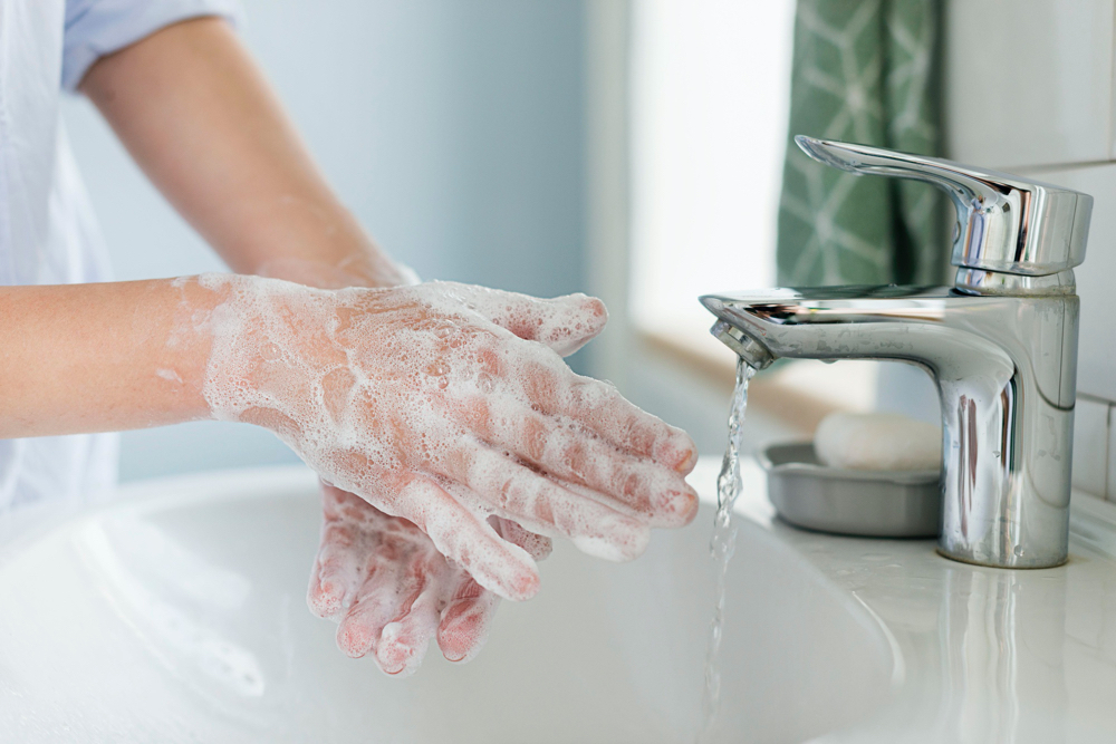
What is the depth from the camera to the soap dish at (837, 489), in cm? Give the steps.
Edges: (761, 466), (940, 501)
Real size across the view ≈ 9.7 cm
Size in pixels = √((940 - 761)² + (501 - 466)²) = 182 px
Focal length ≈ 890 px
Depth = focal length × real size / size in pixels = 890 × 9.7 / 182 = 47.4 cm
